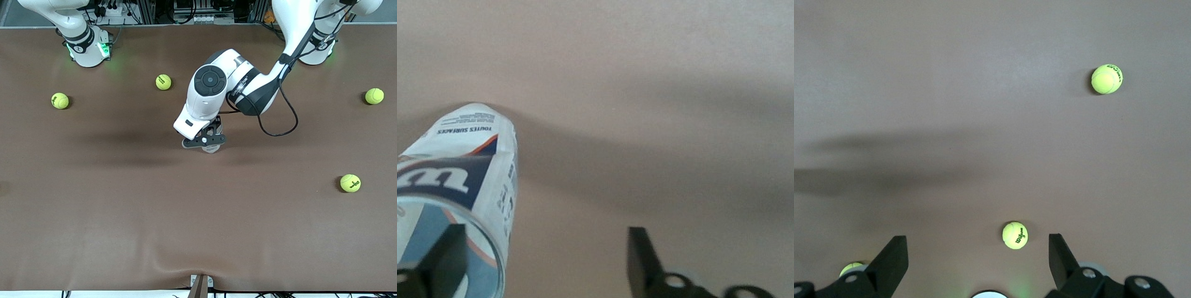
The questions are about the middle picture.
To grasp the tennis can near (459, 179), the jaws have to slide left.
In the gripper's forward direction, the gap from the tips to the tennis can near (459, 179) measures 10 millimetres.
